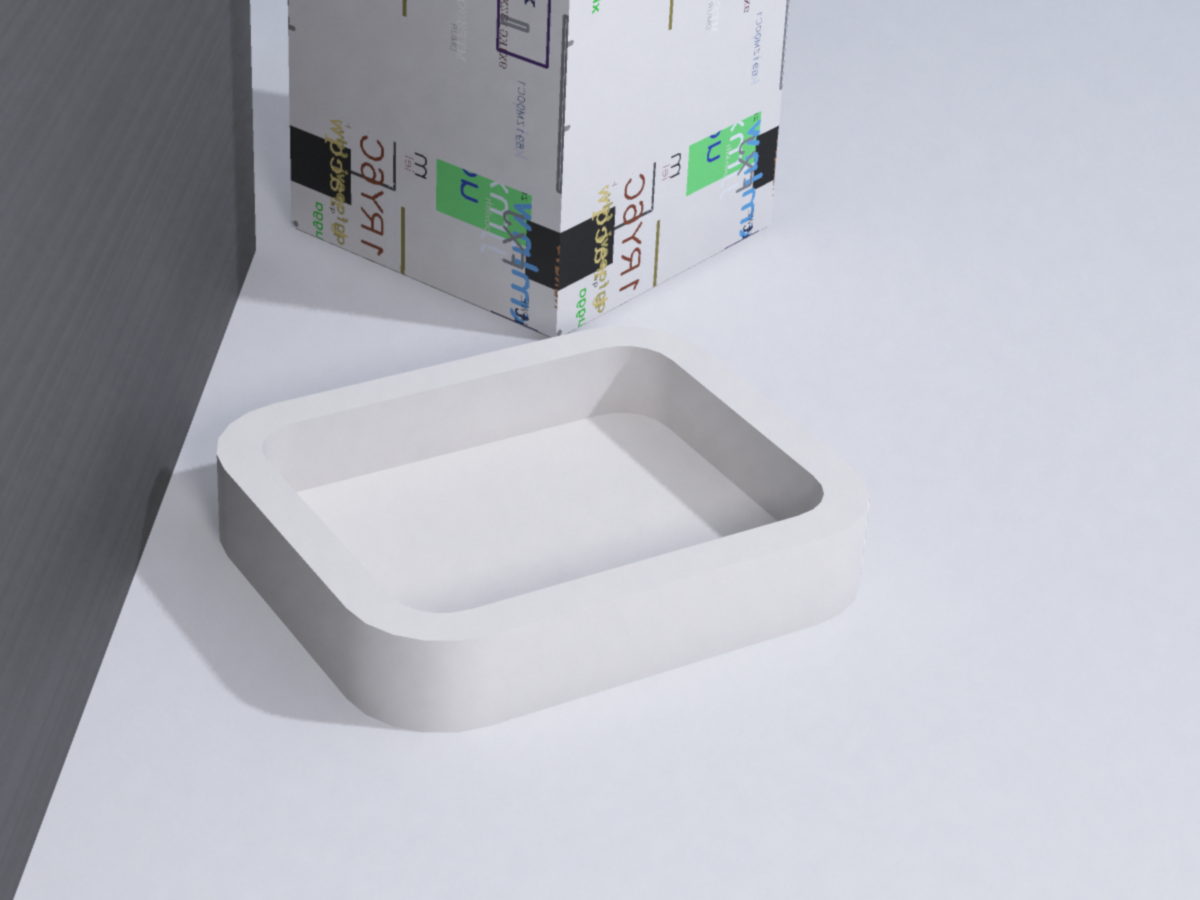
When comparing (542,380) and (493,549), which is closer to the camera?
(493,549)

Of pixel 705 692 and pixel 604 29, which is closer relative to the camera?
pixel 705 692

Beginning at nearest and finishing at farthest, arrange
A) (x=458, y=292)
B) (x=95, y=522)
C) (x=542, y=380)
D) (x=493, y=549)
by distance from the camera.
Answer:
1. (x=95, y=522)
2. (x=493, y=549)
3. (x=542, y=380)
4. (x=458, y=292)

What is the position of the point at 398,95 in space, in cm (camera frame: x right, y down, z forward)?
(-3.8, -6.7, 51.0)

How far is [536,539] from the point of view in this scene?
442 mm

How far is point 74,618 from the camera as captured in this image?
0.391m

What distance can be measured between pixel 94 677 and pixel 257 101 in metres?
0.223

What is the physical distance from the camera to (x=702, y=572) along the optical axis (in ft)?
1.349

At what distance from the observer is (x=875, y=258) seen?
0.545 meters

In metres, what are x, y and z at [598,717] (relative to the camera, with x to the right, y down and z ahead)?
(0.000, 0.040, 0.406)

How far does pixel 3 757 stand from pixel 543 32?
18.4 cm

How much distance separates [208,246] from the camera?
48.2 centimetres

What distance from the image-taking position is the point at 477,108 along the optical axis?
49.8 cm

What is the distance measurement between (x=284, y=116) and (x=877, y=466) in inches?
7.28

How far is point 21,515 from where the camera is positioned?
1.163 ft

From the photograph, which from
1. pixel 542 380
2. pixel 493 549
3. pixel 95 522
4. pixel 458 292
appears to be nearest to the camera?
pixel 95 522

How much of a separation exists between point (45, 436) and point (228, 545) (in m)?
0.076

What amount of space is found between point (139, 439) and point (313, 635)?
0.046m

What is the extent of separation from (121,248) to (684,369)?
10.7cm

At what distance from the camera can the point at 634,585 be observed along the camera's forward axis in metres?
0.407

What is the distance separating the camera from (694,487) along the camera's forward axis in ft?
1.506

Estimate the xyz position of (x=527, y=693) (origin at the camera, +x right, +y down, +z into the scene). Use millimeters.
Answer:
(-11, 37, 404)
